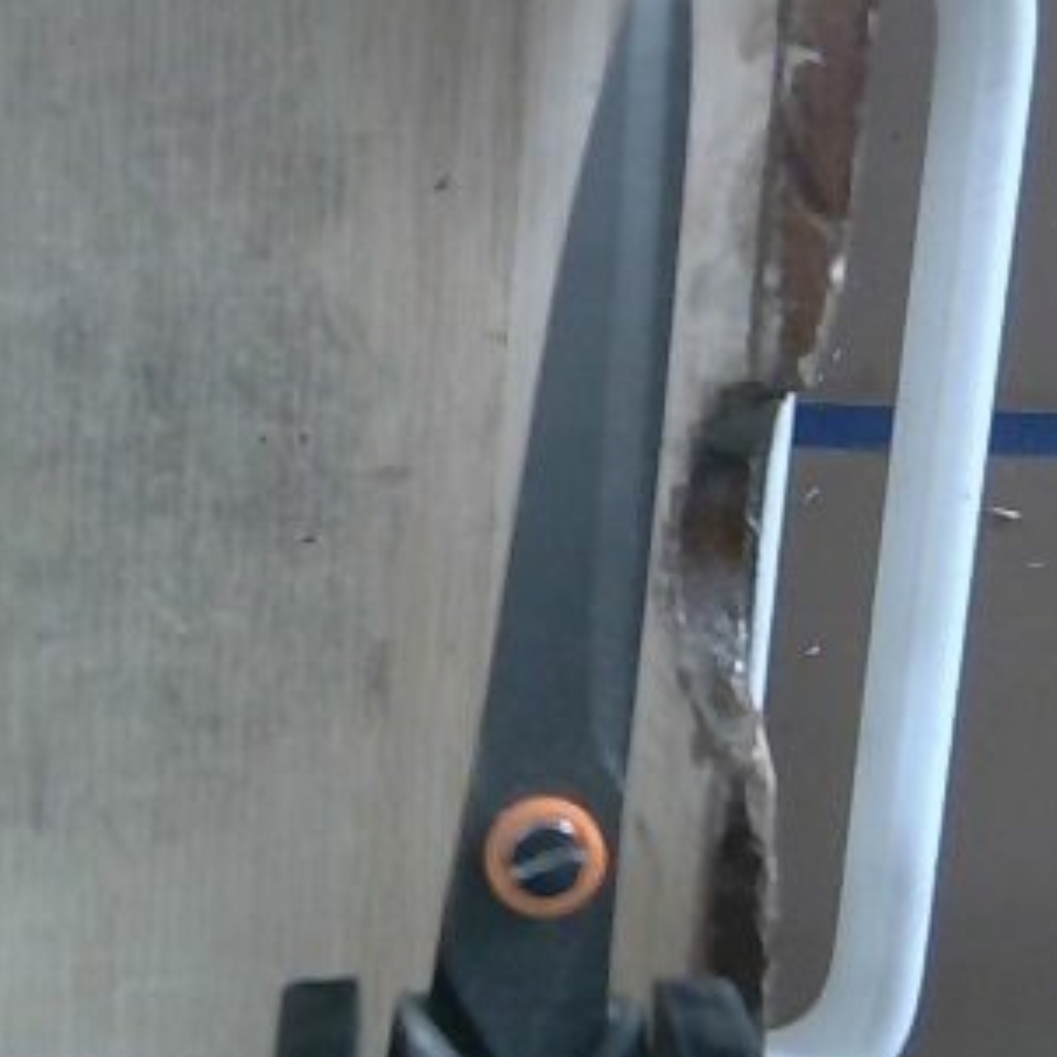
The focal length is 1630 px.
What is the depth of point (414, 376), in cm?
23.9
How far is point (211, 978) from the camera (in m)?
0.248
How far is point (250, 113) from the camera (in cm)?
22.9
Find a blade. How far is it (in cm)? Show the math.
Position in the image: (523, 985)
Opposite edges: (518, 491), (654, 506)
Size in the image = sqrt((654 - 518)^2 + (506 - 491)^2) = 137 px
True size: about 1.2 cm
Depth = focal length * true size / size in the image = 1630 * 1.2 / 137 = 14.3 cm
